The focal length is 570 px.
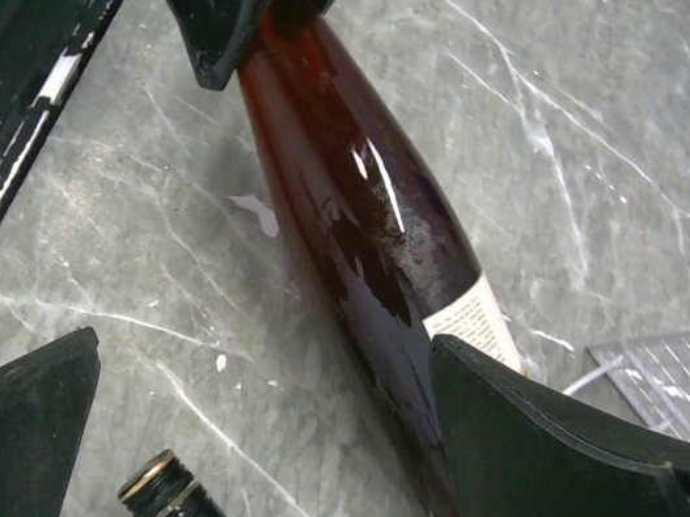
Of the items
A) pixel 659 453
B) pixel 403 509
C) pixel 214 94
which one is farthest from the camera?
pixel 214 94

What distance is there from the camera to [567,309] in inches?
13.58

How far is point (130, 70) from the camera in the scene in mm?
310

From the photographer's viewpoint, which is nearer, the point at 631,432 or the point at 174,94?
the point at 631,432

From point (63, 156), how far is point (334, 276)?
16.8cm

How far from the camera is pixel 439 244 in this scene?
22.4 cm

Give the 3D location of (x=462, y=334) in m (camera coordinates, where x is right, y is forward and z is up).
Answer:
(0.044, 0.223, -0.029)

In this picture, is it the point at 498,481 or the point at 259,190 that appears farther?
the point at 259,190

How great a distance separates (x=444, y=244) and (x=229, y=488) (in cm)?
16.3

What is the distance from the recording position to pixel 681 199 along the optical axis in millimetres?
381

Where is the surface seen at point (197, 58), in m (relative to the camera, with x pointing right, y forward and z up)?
(-0.060, 0.227, 0.081)

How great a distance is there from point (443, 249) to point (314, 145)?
0.064 m

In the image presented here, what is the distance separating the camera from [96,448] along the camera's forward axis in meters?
0.265

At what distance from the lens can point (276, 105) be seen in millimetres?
225

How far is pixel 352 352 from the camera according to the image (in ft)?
0.802

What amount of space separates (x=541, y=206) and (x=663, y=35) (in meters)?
0.158

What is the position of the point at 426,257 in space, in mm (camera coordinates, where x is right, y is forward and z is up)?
(30, 222, 0)

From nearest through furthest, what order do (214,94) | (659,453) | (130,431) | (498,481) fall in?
(659,453) → (498,481) → (130,431) → (214,94)

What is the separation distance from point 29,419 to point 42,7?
284 millimetres

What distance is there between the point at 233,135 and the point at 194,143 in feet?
0.074

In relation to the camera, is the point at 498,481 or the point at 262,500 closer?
the point at 498,481

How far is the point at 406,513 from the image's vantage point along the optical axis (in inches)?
11.68

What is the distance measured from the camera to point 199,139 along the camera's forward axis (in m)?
0.311
